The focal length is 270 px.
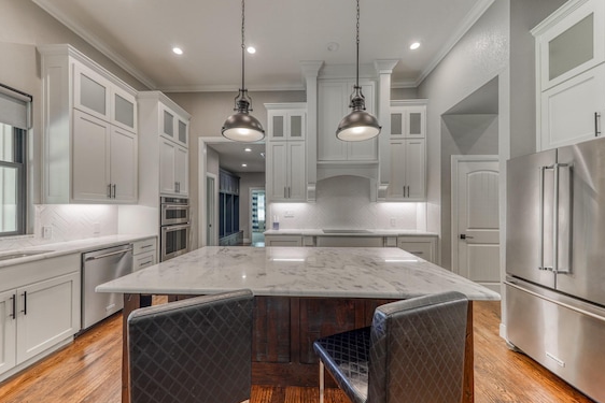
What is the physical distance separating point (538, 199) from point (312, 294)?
1.99 metres

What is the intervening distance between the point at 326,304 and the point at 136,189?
3.19 m

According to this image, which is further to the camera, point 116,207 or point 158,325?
point 116,207

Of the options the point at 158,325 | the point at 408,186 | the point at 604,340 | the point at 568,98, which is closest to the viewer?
the point at 158,325

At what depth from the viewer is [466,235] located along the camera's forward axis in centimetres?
376

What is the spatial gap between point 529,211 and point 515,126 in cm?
82

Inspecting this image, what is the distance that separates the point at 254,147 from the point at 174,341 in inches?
202

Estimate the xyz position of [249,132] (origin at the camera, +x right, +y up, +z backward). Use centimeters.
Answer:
(-44, 56, -222)

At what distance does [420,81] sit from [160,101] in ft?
12.9

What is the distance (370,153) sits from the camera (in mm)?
4031

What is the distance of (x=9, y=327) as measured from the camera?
75.3 inches

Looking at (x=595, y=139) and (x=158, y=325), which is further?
(x=595, y=139)

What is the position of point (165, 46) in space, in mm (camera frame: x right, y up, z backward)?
(-1759, 1981, -3452)

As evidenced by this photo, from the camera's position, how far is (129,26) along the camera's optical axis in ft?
10.1

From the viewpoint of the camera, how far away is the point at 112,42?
133 inches

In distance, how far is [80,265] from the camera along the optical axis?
2.52 m

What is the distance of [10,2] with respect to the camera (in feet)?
7.87

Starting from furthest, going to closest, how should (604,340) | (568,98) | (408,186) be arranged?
1. (408,186)
2. (568,98)
3. (604,340)

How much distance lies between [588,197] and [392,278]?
57.0 inches

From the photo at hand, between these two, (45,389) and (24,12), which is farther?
(24,12)

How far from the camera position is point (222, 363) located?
3.41 ft

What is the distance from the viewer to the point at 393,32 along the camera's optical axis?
3.24 m

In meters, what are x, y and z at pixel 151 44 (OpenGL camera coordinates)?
(-1.91, 1.98, -3.41)
